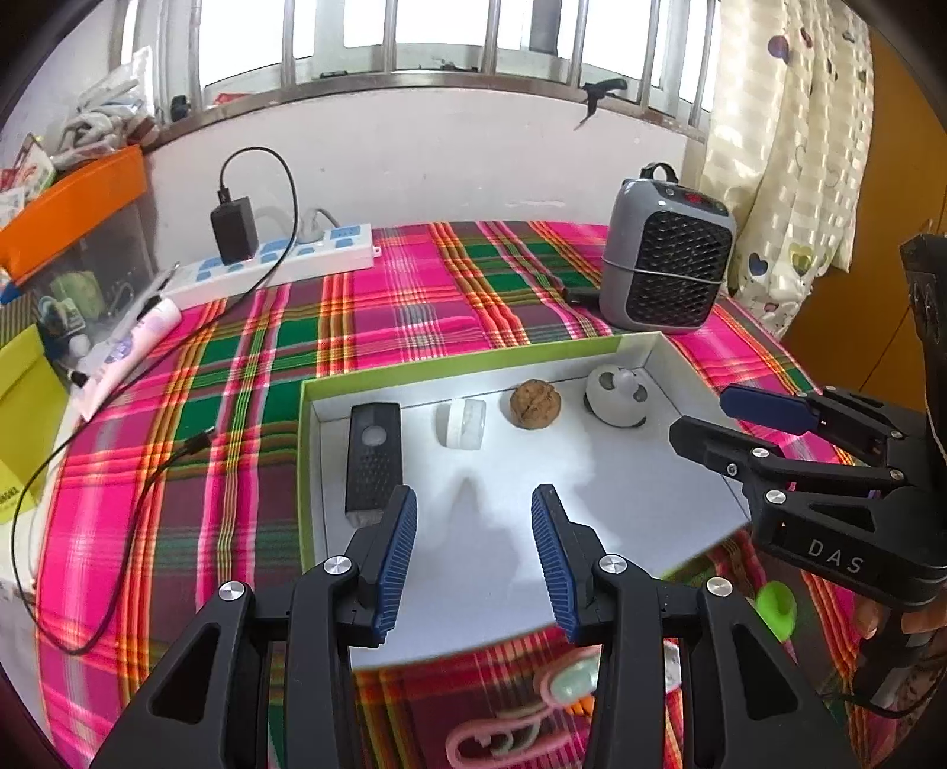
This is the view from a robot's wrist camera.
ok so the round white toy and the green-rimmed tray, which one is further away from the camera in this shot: round white toy
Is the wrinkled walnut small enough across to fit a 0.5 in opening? no
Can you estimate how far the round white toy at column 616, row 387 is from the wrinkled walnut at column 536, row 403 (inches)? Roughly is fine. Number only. 2
